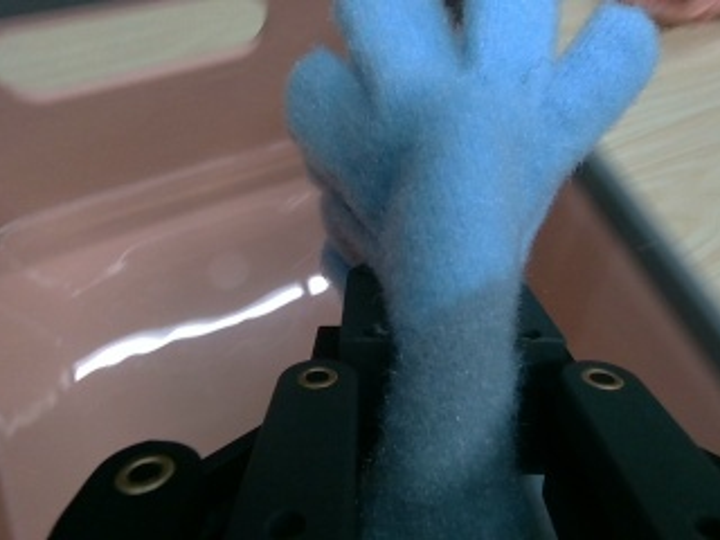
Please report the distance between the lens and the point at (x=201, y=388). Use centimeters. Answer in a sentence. The distance between the lens and the point at (x=201, y=388) is 17.9 cm.
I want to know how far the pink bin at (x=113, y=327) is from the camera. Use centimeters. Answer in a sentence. Looking through the camera, the pink bin at (x=113, y=327) is about 18.3 cm away.
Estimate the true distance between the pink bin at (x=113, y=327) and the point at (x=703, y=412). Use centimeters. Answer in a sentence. A straight line from the pink bin at (x=113, y=327) to the point at (x=703, y=412) would be 19.0 cm long.
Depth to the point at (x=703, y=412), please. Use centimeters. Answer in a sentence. From where the picture was taken, the point at (x=703, y=412) is about 11.9 cm away.
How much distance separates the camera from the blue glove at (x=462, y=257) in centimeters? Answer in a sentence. The z-distance from the camera to the blue glove at (x=462, y=257) is 7.9 cm.
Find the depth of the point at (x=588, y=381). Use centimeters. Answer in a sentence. The scene depth at the point at (x=588, y=381) is 7.0 cm.
